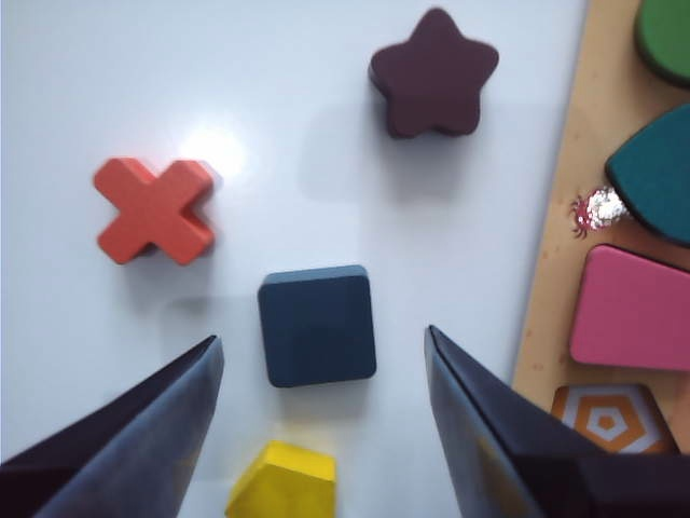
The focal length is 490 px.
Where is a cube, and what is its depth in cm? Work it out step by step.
Pixel: (317, 325)
Opposite edges: (311, 270), (323, 384)
Span in pixels = √((323 - 311)² + (384 - 270)²) = 115 px
True span ≈ 3.2 cm
Depth = focal length × true span / span in pixels = 490 × 3.2 / 115 = 13.6 cm
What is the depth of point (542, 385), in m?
0.144
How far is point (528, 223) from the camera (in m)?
0.140
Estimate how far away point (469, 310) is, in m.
0.146
